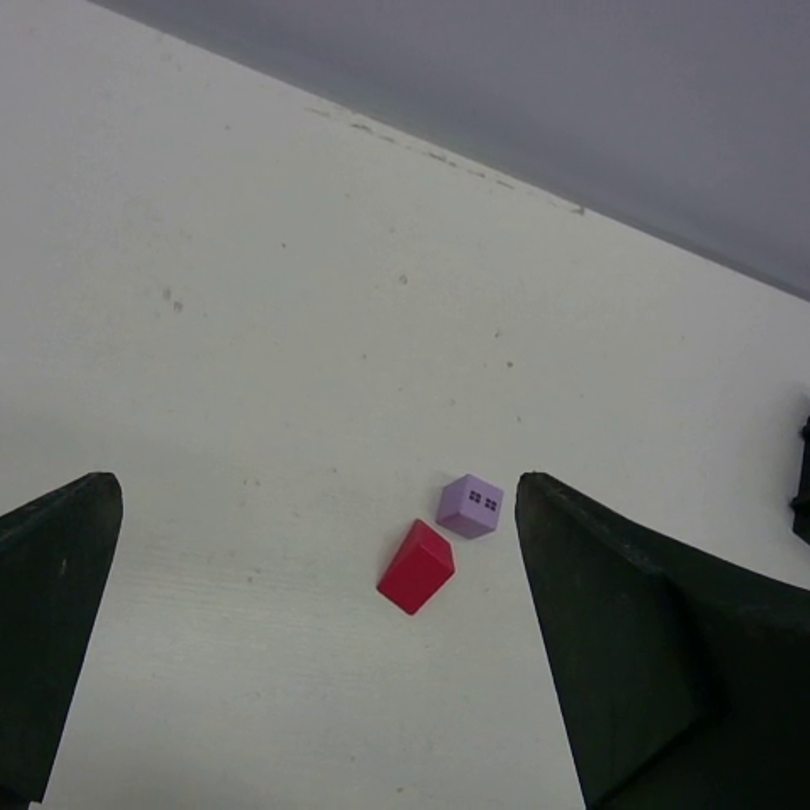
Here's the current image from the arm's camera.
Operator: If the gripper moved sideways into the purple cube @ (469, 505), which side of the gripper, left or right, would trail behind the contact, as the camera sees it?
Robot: Left
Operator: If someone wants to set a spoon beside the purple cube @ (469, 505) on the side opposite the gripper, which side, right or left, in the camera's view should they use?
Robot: Right
